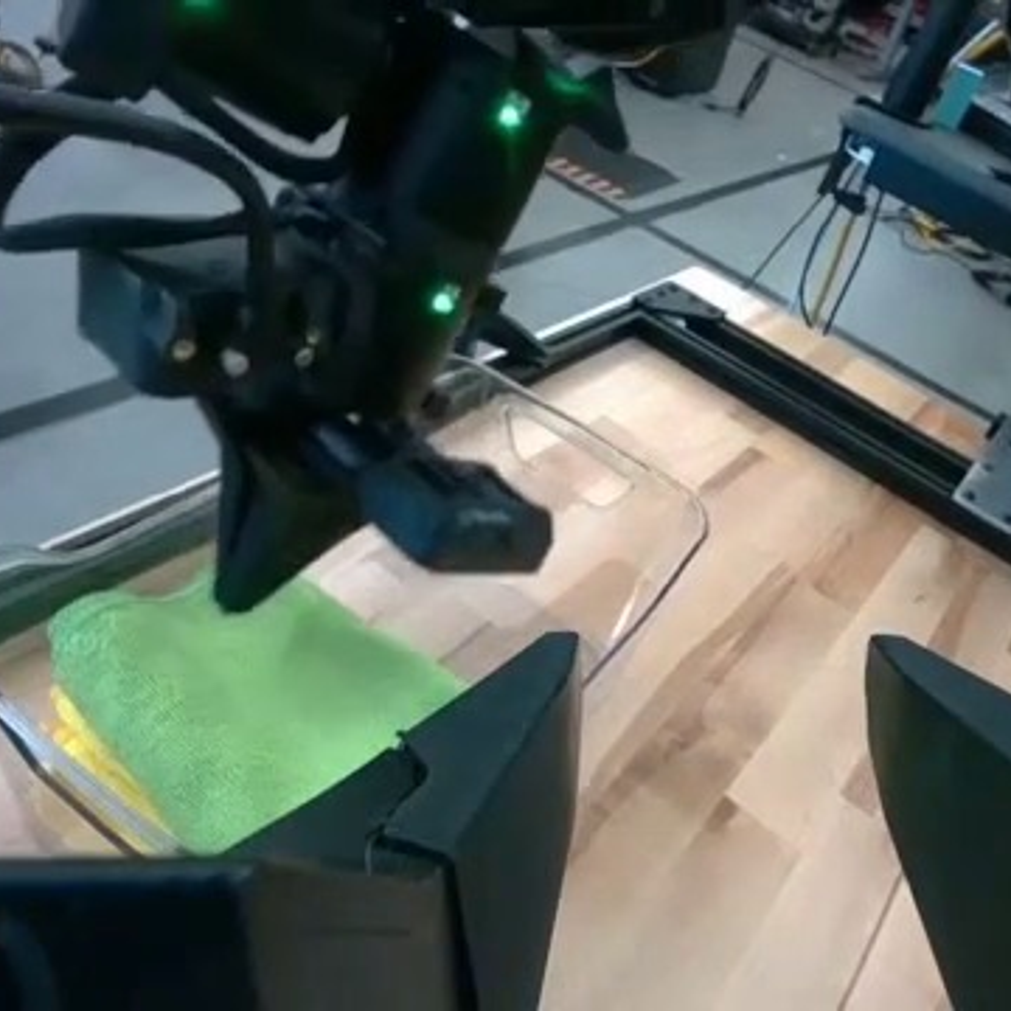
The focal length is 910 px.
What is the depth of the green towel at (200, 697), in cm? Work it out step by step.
Physical span ≈ 10.6 cm
Edges: (119, 760), (331, 598)
Span in pixels = √((331 − 119)² + (760 − 598)²) = 267 px
Distance from the camera = focal length × physical span / span in pixels = 910 × 10.6 / 267 = 36.1 cm
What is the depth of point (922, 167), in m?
0.923
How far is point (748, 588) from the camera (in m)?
0.543
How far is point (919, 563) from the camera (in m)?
0.614
